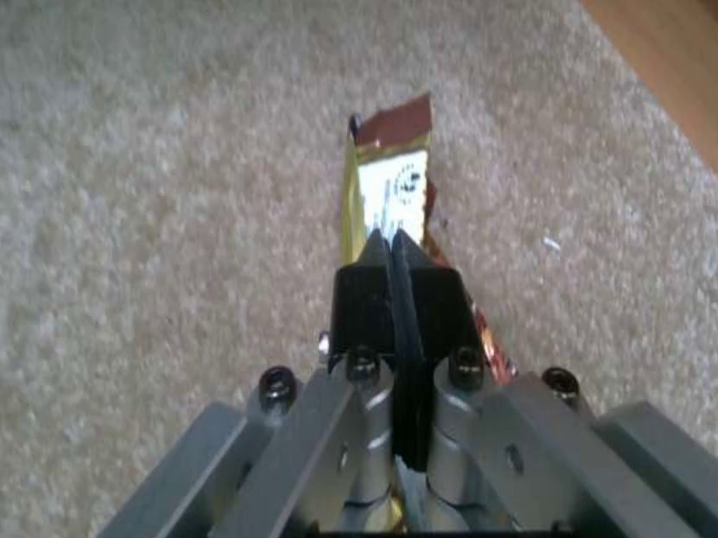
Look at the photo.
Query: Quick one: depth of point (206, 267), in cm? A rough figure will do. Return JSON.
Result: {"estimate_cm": 17}
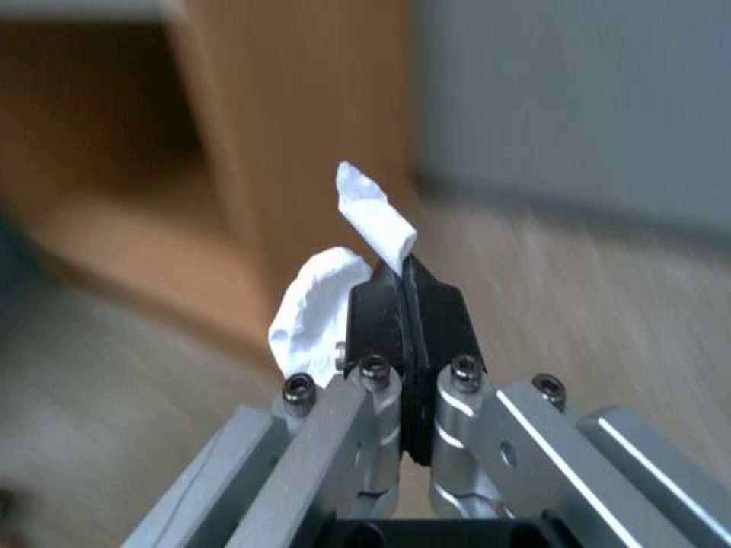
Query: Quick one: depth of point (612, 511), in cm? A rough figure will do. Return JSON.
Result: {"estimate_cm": 6}
